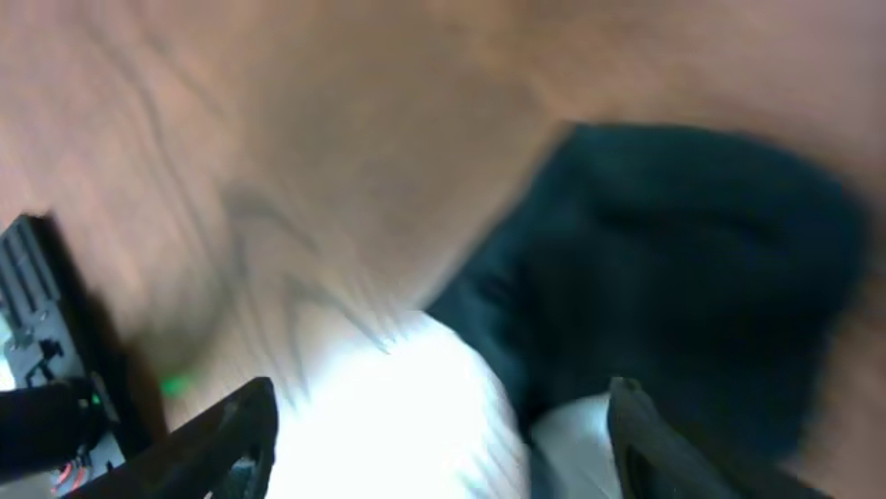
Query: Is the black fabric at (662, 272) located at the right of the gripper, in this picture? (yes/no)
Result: yes
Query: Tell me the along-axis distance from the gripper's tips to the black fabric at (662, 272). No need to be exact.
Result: Something like 0.16 metres.
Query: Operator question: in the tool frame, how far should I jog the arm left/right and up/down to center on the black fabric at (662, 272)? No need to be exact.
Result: Shift 0.13 metres to the right and 0.05 metres down.
